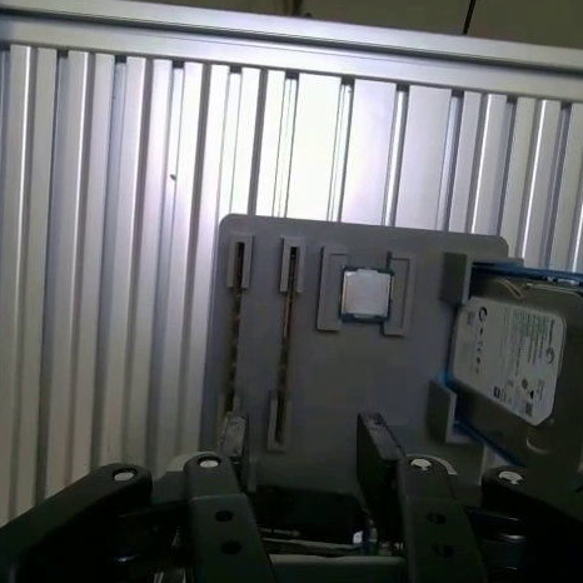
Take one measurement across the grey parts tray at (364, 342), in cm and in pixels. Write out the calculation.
Real size ≈ 17.0 cm
Edge pixels: (210, 345), (446, 366)
Size in the image = √((446 − 210)² + (366 − 345)²) = 237 px
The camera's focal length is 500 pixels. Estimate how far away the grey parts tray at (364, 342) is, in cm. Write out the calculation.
Depth = focal length × real size / size in the image = 500 × 17.0 / 237 = 35.9 cm
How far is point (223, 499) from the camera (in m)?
0.096
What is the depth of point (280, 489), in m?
0.340
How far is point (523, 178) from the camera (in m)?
0.354
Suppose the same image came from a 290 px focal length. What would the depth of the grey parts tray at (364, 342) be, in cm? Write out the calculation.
Depth = focal length × real size / size in the image = 290 × 17.0 / 237 = 20.8 cm
